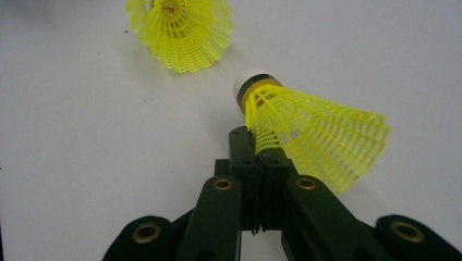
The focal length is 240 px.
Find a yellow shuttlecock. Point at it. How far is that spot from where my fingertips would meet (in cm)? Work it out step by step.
Where the fingertips would meet: pixel (249, 144), depth ≈ 11.2 cm
Yellow shuttlecock: pixel (183, 27), depth ≈ 20.5 cm
Forward = object depth − fingertip depth = 20.5 − 11.2 = 9.3 cm
Right of the fingertips ≈ -5.0 cm
Down from the fingertips ≈ -9.6 cm
Straight-line distance = √(forward² + right² + down²) = √(9.3² + (-5.0)² + (-9.6)²) = 14.3 cm
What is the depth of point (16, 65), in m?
0.186
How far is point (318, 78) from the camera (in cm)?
19.4
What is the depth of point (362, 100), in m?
0.183
